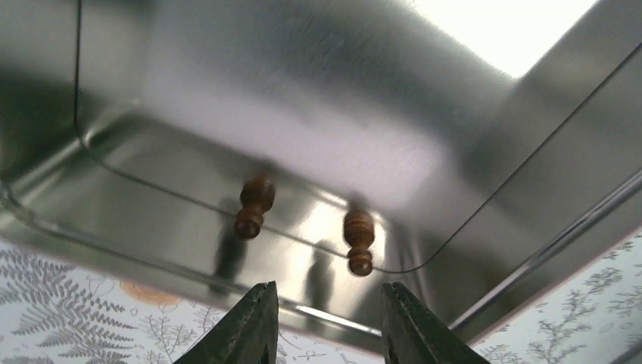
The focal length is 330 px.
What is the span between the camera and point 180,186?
161 millimetres

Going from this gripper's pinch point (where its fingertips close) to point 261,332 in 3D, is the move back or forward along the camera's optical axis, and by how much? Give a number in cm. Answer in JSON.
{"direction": "back", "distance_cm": 1.9}

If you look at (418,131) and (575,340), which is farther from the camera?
(575,340)

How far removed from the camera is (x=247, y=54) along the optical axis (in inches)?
4.91

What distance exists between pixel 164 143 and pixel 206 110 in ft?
0.09

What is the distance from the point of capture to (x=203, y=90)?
0.437ft

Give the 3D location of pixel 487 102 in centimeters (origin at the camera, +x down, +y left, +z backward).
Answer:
(-3.1, -6.6, -13.1)

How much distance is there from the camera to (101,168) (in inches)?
6.00

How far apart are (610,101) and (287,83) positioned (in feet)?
0.40

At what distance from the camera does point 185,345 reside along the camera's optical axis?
9.72 inches

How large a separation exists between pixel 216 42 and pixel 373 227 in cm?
11.0

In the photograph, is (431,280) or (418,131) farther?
(431,280)

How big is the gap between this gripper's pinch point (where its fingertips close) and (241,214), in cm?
6.1

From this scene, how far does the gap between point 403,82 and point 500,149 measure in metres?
0.05

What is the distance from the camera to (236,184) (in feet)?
0.52

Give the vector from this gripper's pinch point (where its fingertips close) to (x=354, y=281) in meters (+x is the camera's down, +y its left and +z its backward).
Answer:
(0.018, -0.015, -0.077)

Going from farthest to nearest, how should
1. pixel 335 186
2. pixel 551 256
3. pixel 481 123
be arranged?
pixel 335 186, pixel 481 123, pixel 551 256

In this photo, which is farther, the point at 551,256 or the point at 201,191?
the point at 201,191

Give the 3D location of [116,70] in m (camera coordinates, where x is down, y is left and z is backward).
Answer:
(-0.044, 0.083, -0.130)

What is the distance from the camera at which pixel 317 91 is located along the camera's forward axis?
0.431ft

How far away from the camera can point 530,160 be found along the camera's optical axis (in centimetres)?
14.2

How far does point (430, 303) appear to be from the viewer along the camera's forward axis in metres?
0.16

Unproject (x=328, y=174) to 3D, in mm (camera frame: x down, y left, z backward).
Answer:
(-3, -3, -153)

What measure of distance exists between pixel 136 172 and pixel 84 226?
0.04 m

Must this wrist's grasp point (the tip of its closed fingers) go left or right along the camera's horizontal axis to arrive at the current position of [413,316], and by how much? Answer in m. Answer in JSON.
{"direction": "right", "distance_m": 0.017}

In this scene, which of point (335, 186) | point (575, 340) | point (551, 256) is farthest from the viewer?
point (575, 340)

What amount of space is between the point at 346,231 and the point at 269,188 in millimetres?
44
